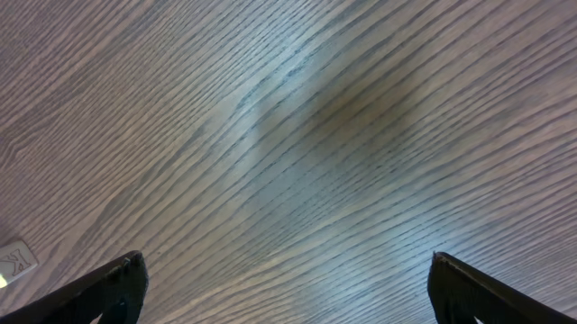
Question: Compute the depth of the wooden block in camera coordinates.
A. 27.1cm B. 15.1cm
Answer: A

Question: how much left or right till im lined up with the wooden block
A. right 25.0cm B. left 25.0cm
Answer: B

